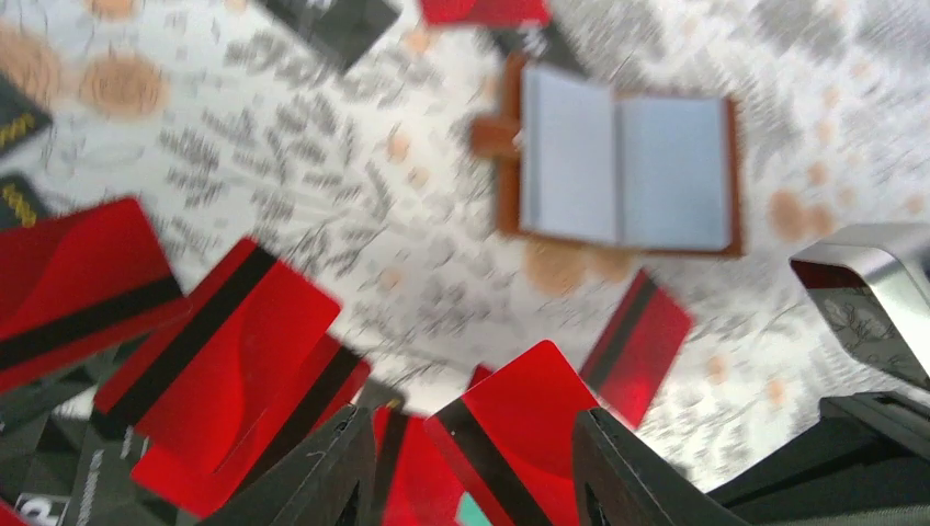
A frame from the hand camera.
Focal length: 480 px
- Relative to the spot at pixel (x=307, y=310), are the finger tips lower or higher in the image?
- lower
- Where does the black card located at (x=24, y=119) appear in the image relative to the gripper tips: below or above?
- above
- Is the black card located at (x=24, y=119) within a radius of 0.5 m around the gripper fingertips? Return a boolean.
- true
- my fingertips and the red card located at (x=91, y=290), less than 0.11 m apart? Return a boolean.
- false
